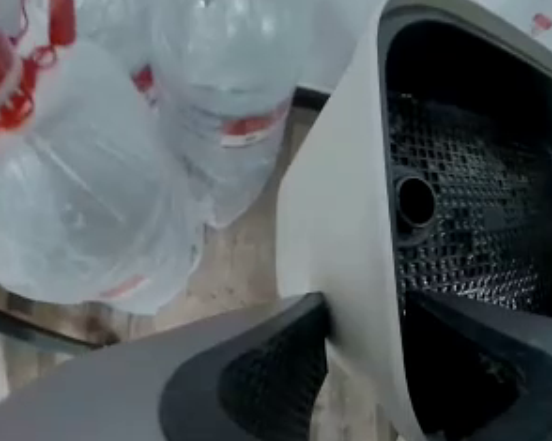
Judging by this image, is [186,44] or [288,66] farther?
[288,66]

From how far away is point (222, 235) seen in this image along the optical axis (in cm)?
64.5

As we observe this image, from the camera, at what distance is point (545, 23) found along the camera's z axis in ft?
0.582

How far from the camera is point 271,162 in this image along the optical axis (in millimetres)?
662

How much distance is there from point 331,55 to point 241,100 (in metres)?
0.310

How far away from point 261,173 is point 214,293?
0.278 m

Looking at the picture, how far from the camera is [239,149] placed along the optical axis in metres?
0.551

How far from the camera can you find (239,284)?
2.057 feet

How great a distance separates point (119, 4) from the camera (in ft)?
1.030

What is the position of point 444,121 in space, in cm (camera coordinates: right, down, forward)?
(11.0, -6.4, 15.7)

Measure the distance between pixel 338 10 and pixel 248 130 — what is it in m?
0.306

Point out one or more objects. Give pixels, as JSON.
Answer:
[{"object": "mesh floor", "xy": [489, 186]}]

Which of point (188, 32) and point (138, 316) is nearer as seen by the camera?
point (188, 32)

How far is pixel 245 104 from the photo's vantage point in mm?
424

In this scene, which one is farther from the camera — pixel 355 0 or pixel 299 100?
pixel 299 100

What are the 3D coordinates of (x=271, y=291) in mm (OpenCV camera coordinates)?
(-12, 152, 631)

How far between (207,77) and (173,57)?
5.9cm

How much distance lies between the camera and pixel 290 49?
385 millimetres
